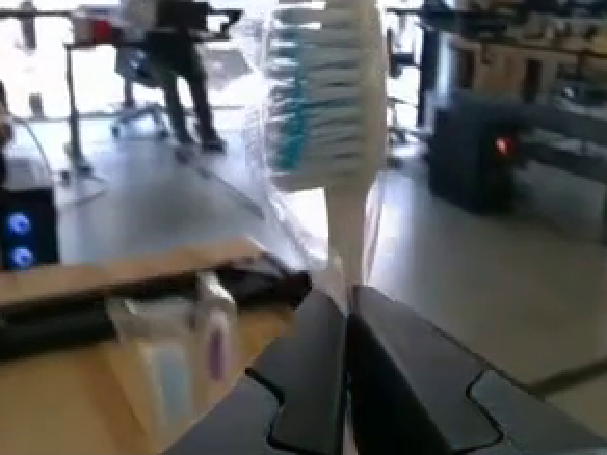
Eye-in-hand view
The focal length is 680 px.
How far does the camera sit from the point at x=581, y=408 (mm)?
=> 1869 mm or so.
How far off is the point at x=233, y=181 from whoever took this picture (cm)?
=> Maybe 368.4 cm.
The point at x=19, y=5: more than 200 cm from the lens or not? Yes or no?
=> yes
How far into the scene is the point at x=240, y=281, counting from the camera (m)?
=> It's 0.672 m away.
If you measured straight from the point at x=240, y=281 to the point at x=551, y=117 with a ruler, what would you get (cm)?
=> My estimate is 303.6 cm.
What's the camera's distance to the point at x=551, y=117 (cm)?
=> Looks like 335.1 cm.
